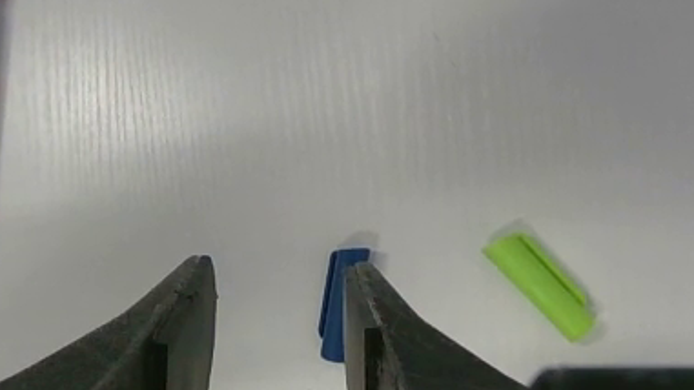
Query: What would you say the width of the light green cap located at <540, 285> is, in cm? Digits only.
Result: 1.6
Query: Work out how long the light green cap located at <540, 285> is. Report lengths in cm. Digits only.
Result: 4.1
Query: What's the range from the camera to the light green cap located at <540, 285>, in cm? Digits only.
Result: 23.5
